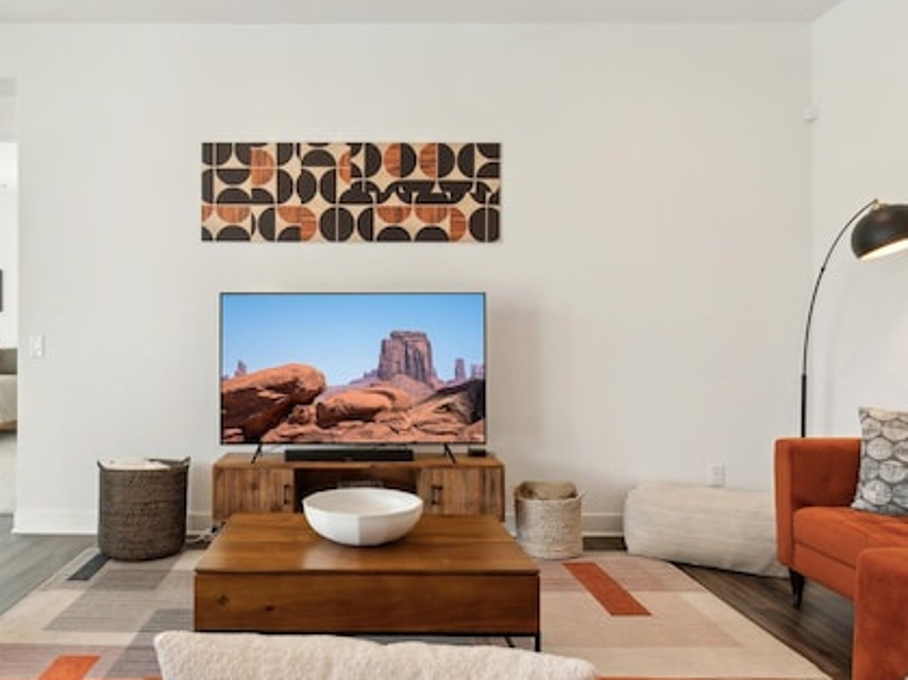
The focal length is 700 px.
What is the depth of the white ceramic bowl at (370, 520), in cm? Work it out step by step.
Opposite edges: (302, 511), (423, 511)
True size ≈ 39.0 cm
Size in the image = 423 - 302 = 121 px
Distance from the camera = focal length × true size / size in the image = 700 × 39.0 / 121 = 225.6 cm
